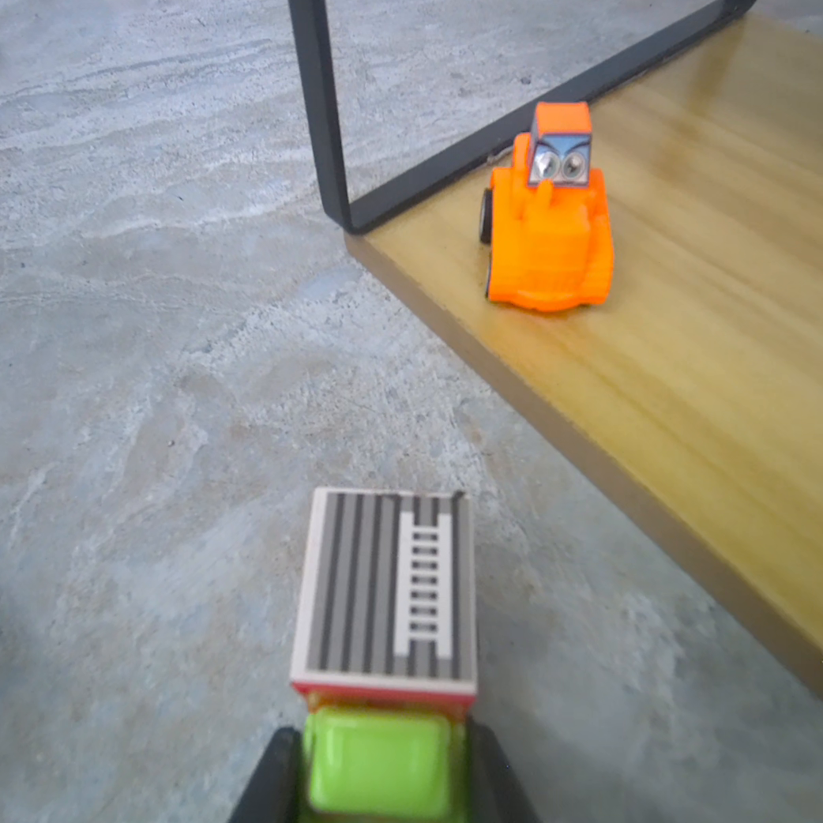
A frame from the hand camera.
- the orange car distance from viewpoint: 122 mm
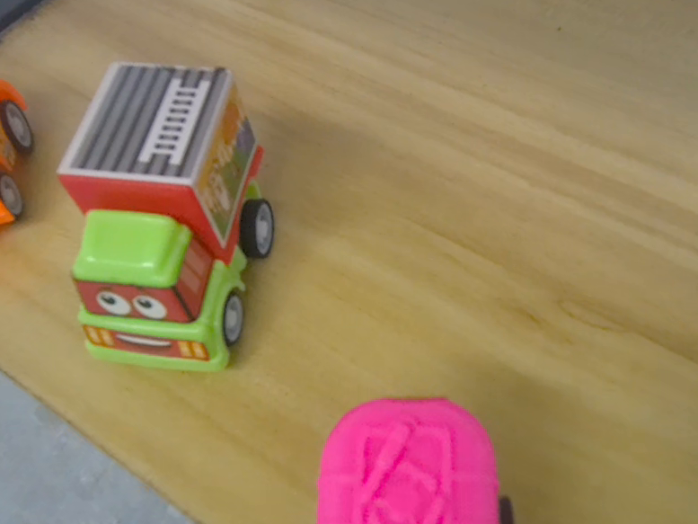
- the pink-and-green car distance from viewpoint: 79 mm
